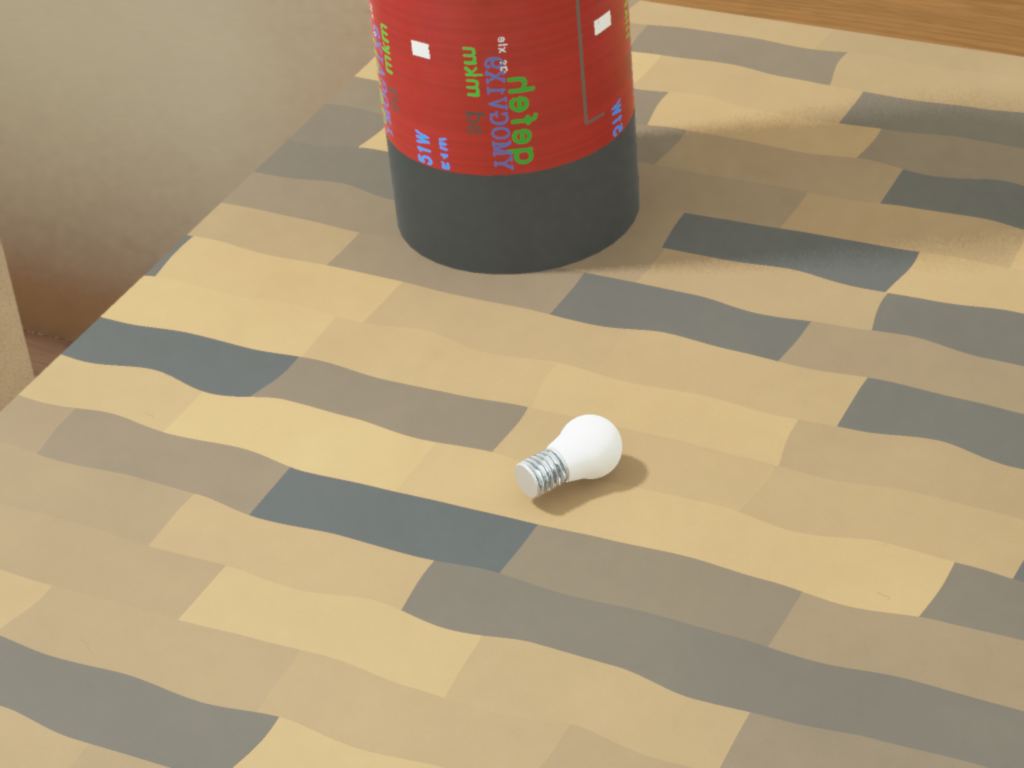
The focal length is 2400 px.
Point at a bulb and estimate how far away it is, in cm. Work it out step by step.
Location: (572, 456)
Endpoints: (515, 470), (620, 437)
Size in pixels = √((620 − 515)² + (470 − 437)²) = 110 px
Physical size ≈ 3.4 cm
Distance from the camera = focal length × physical size ÷ size in pixels = 2400 × 3.4 ÷ 110 = 74.2 cm
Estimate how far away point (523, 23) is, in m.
0.78
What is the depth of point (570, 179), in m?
0.81
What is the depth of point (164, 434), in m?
0.77
